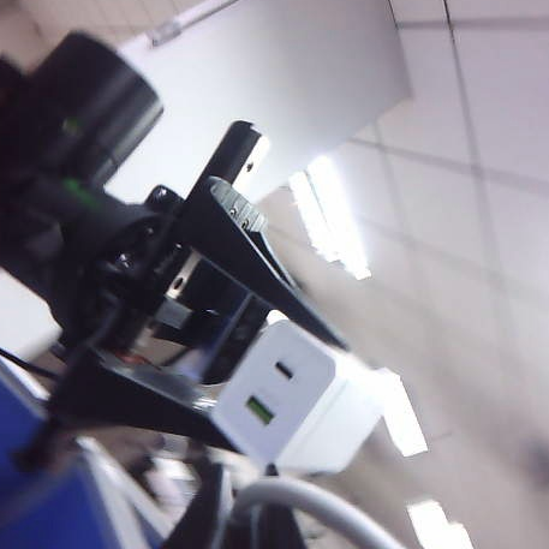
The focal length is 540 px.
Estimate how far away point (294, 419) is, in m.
0.18
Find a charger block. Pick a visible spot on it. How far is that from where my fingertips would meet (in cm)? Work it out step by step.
Where the fingertips would meet: at (244, 471), depth: about 9.6 cm
Charger block: at (311, 424), depth: about 18.7 cm
Forward = object depth - fingertip depth = 18.7 - 9.6 = 9.1 cm
Right of the fingertips: about 1.5 cm
Down from the fingertips: about 1.9 cm
Total distance = sqrt(forward^2 + right^2 + down^2) = sqrt(9.1^2 + 1.5^2 + 1.9^2) = 9.4 cm
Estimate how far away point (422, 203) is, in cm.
241.7
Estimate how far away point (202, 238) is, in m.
0.22
